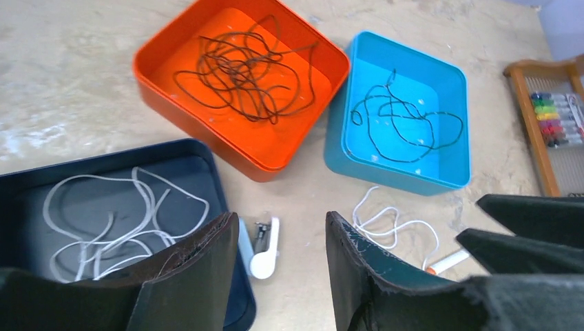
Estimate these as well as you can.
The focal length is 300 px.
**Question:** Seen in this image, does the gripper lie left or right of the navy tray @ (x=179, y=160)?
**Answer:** right

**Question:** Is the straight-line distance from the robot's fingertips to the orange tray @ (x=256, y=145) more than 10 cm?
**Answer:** yes

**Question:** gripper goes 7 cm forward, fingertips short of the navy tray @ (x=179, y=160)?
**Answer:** yes

